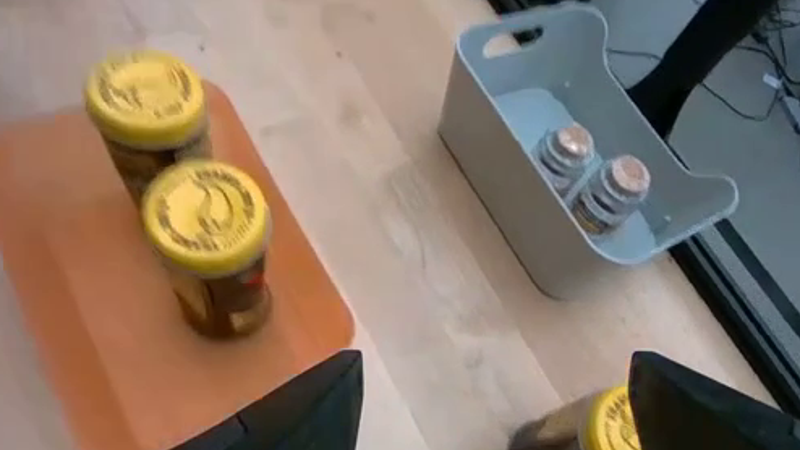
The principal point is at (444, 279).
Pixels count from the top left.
(1) What is the 3D position of the jar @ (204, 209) relative to the camera, given as x, y, z in mm with axes x right, y up, z forward?
Solution: (-101, 29, 217)
